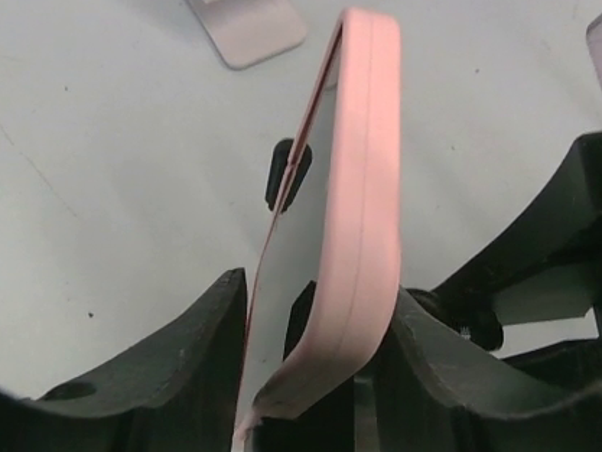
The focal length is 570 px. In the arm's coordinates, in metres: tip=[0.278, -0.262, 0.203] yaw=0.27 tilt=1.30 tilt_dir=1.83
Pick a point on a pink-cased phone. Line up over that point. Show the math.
Pink-cased phone: at (334, 234)
Going straight down, the gripper lands at: (305, 269)
Gap right in the picture ≈ 0.003 m
Gap up in the picture ≈ -0.011 m (measured in the arm's xy plane; from this camera angle, the point appears above the landing spot)
Picture right, in the arm's axes = (cos(yaw), sin(yaw)) = (cos(0.27), sin(0.27)) = (0.964, 0.267)
Picture up, in the arm's axes = (-sin(yaw), cos(yaw)) = (-0.267, 0.964)
Move = gap right · picture right + gap up · picture up = 0.003 · (0.964, 0.267) + (-0.011) · (-0.267, 0.964) = (0.006, -0.010) m
Goal = tip + move = (0.278, -0.262) + (0.006, -0.010) = (0.284, -0.272) m
Length of the move = √(0.006² + (-0.010)²) = 0.012 m
Lined up to begin with (within 0.02 m)? 0.012 < 0.02, so yes
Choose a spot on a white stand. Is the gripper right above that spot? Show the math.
White stand: at (251, 20)
Going straight down, the gripper lands at: (305, 269)
Gap right in the picture ≈ -0.035 m
Gap up in the picture ≈ 0.248 m
Picture right, in the arm's axes = (cos(yaw), sin(yaw)) = (cos(0.27), sin(0.27)) = (0.964, 0.267)
Picture up, in the arm's axes = (-sin(yaw), cos(yaw)) = (-0.267, 0.964)
Move = gap right · picture right + gap up · picture up = -0.035 · (0.964, 0.267) + 0.248 · (-0.267, 0.964) = (-0.100, 0.230) m
Goal = tip + move = (0.278, -0.262) + (-0.100, 0.230) = (0.178, -0.032) m
Length of the move = √((-0.100)² + 0.230²) = 0.251 m
Lined up (within 0.02 m)? 0.251 ≥ 0.02, so no
